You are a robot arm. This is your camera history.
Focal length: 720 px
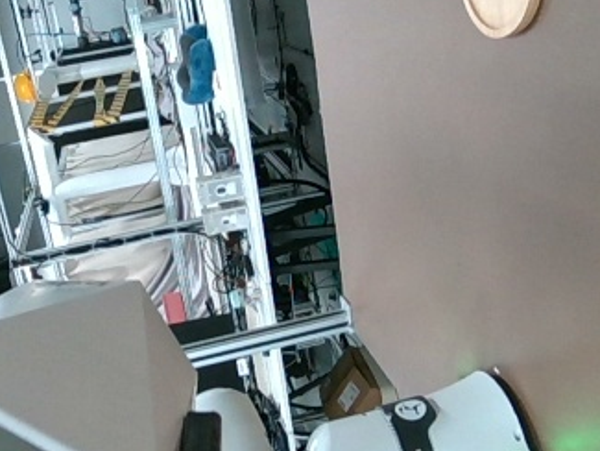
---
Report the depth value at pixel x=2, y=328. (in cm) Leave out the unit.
14.9
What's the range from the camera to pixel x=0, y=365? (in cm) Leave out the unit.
13.7
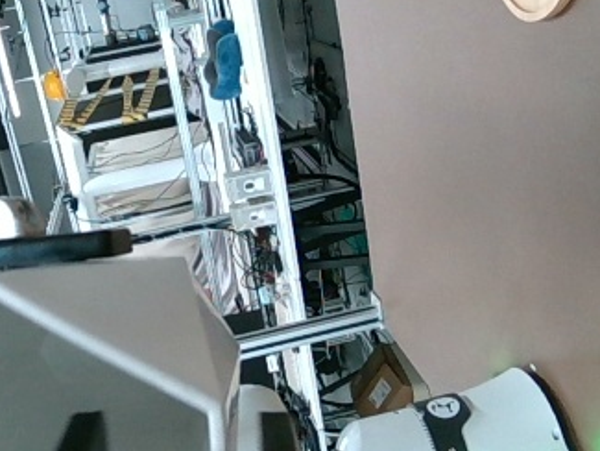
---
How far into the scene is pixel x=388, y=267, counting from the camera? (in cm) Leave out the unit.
148.8
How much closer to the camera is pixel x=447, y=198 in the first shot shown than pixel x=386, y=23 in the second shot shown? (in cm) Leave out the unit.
17.7
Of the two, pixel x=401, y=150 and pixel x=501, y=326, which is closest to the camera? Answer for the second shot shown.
pixel x=501, y=326
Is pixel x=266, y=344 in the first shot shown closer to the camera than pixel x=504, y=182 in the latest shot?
no
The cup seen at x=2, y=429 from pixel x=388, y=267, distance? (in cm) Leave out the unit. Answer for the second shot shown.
134.2
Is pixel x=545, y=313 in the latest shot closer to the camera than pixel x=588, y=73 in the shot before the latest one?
no
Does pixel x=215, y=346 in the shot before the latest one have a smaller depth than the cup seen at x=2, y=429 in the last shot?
no
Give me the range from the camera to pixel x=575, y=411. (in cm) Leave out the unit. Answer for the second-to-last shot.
78.3
